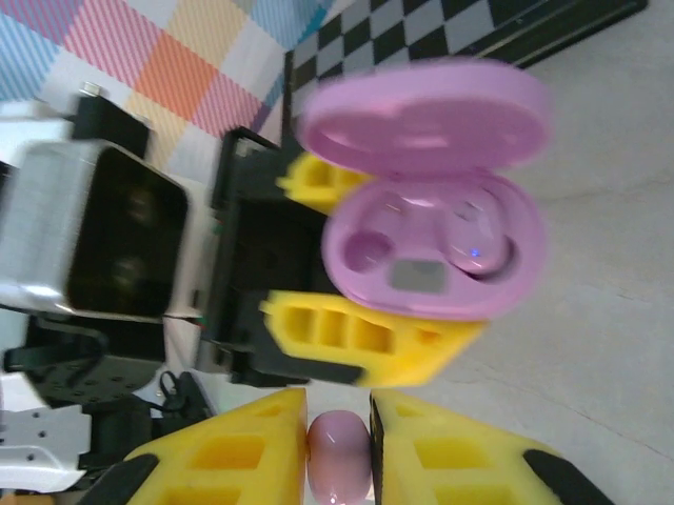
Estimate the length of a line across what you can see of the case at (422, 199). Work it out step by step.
Physical span ≈ 6.1 cm
Opposite edges: (419, 317), (427, 62)
Apparent span = √((427 - 419)² + (317 - 62)²) = 255 px
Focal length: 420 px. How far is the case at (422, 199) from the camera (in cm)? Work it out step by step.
Distance from the camera = focal length × physical span / apparent span = 420 × 6.1 / 255 = 10.0 cm
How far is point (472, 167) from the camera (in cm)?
11.1
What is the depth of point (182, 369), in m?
0.56
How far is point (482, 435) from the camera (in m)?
0.07
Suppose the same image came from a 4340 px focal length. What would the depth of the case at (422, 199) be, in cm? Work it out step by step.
Distance from the camera = focal length × physical span / apparent span = 4340 × 6.1 / 255 = 103.8 cm
